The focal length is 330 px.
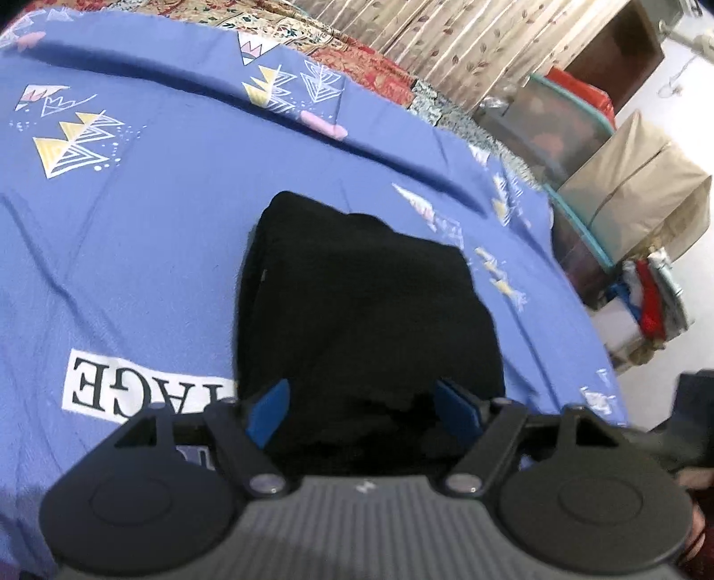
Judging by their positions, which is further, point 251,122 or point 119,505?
point 251,122

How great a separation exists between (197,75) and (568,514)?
61.5 centimetres

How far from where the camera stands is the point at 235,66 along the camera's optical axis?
0.429m

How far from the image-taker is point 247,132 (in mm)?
409

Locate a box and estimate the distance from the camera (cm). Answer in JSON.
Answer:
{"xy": [634, 188], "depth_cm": 73.8}

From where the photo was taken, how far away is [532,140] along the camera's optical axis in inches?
45.62

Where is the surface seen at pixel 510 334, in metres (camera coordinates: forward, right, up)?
(0.448, 0.209, -0.036)

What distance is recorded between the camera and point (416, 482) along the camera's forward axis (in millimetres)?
61

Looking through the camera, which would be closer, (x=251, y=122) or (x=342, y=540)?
(x=342, y=540)

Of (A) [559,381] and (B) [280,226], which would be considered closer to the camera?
(B) [280,226]

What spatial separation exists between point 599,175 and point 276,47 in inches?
39.96

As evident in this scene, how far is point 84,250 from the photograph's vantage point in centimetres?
17.1

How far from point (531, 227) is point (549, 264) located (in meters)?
0.120

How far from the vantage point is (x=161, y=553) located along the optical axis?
36 mm

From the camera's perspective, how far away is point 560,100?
1.043m

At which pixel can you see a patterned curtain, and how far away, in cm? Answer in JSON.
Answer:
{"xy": [469, 49], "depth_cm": 112.8}

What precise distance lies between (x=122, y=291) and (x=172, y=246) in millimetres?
61

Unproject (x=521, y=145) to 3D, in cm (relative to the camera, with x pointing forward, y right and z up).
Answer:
(115.8, 64.9, 68.1)

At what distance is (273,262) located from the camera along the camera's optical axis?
8.06 inches

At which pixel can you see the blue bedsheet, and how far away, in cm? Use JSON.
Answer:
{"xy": [134, 232], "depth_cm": 20.9}
